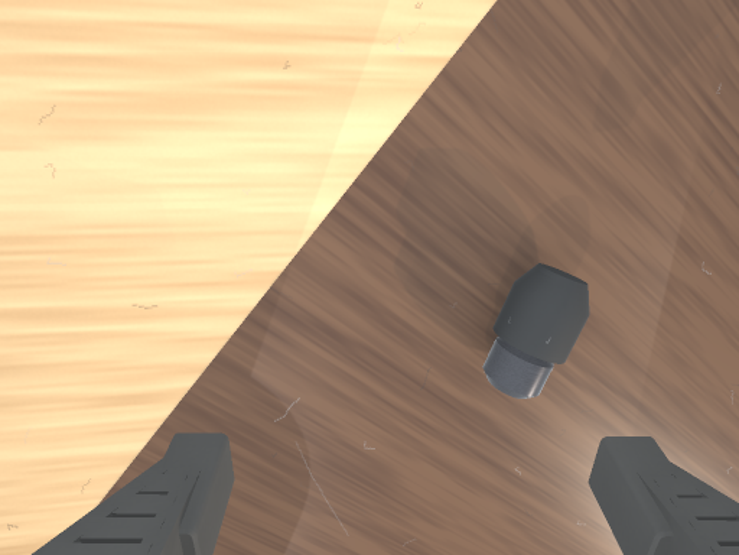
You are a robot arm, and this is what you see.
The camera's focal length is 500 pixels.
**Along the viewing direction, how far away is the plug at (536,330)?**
12.6 centimetres

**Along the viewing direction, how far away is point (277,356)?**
13.6 centimetres

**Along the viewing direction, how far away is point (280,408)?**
14.2 centimetres

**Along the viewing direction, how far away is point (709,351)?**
16.3 centimetres

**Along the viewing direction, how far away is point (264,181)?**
12.1 centimetres

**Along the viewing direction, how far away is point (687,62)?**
13.0 centimetres

